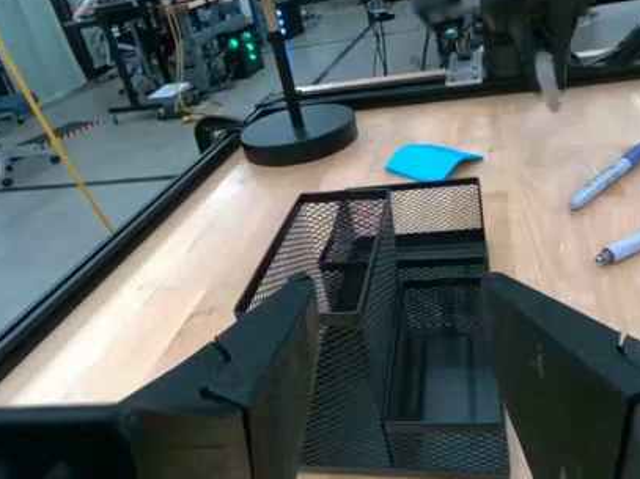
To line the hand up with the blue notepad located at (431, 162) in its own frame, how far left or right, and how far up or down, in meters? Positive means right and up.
(0.076, -0.089)
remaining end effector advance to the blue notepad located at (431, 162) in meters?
0.424
